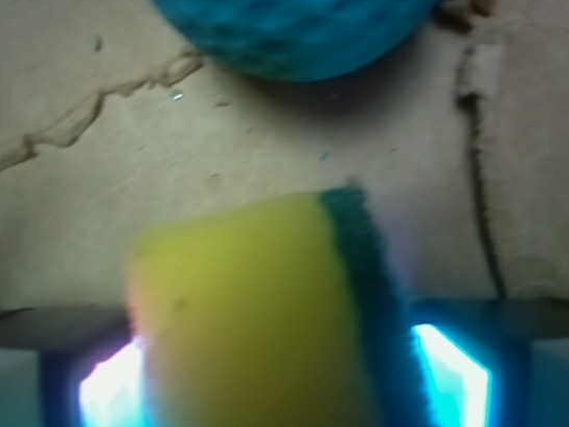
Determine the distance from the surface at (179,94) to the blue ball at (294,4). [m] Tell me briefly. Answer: Best guess: 0.04 m.
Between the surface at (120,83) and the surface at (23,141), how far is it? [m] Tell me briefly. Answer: ~0.02 m
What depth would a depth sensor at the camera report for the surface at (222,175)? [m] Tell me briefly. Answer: 0.06 m from the camera.
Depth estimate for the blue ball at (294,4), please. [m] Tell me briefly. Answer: Roughly 0.03 m.
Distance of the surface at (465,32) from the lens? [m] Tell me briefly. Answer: Depth: 0.06 m.
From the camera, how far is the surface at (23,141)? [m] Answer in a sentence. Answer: That's 0.06 m.
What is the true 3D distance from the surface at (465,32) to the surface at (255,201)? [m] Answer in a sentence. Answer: I get 0.05 m.
